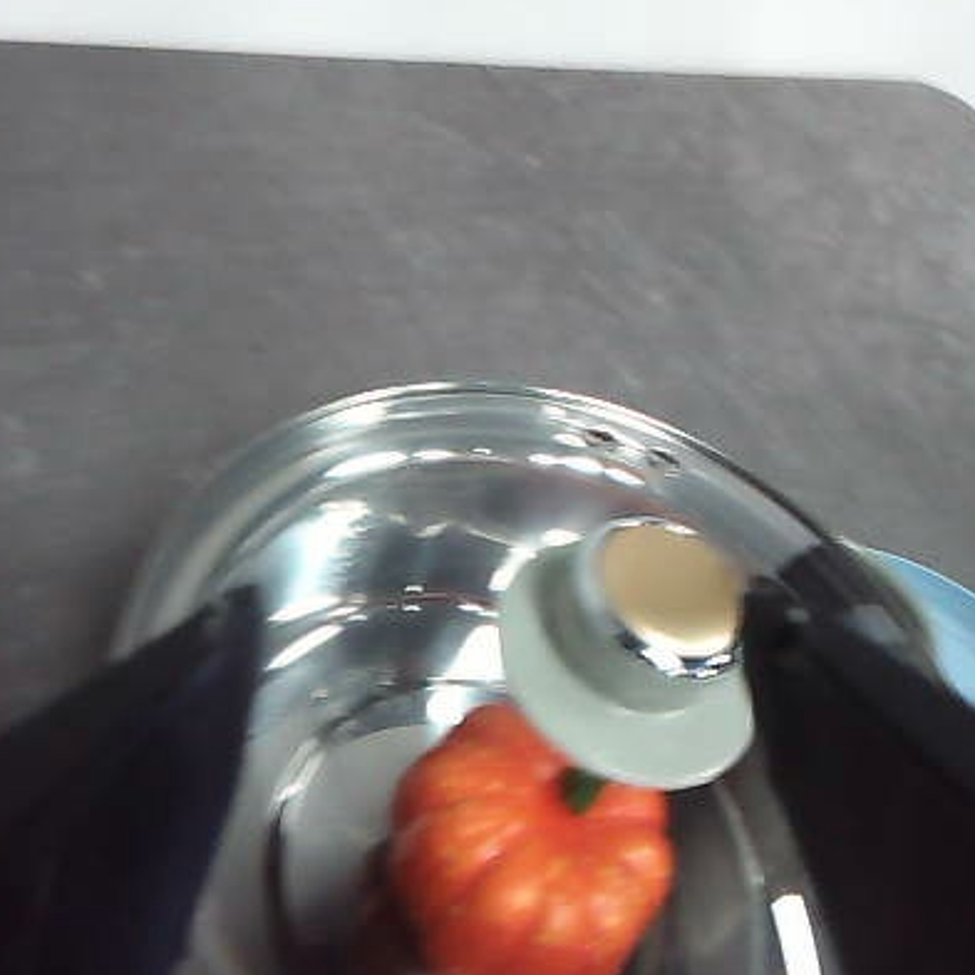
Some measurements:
1. how about the orange pumpkin, up or down from the gripper axis in the gripper cam?
Down
2. Could you work out how far sideways the hand must move to line up with the orange pumpkin in millimetres?
7 millimetres right
3. Checking: how far is the orange pumpkin from my camera right now in millimetres?
About 300 millimetres
